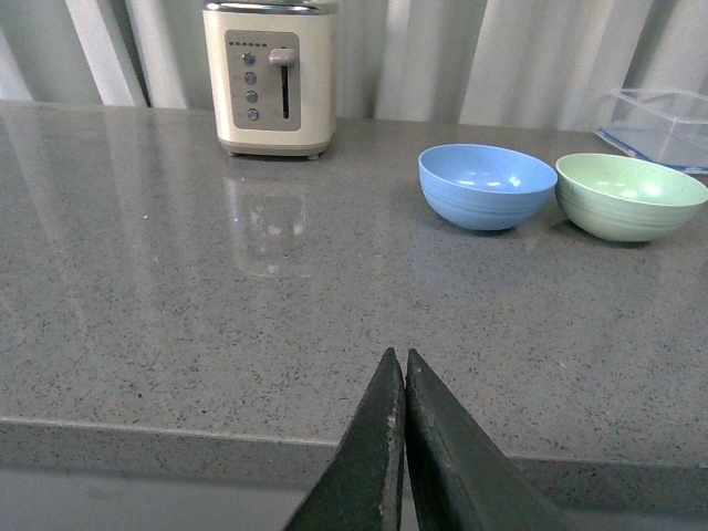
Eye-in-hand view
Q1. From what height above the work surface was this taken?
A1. 7.7 in.

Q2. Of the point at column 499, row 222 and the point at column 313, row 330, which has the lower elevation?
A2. The point at column 313, row 330.

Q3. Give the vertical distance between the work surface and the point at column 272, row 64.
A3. 4.7 in.

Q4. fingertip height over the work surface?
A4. 4.8 in.

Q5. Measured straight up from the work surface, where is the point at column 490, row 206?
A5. 1.7 in.

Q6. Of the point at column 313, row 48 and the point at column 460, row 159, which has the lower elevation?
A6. The point at column 460, row 159.

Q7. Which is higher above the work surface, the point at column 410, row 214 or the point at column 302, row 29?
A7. The point at column 302, row 29.

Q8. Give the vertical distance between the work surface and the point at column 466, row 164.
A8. 1.5 in.

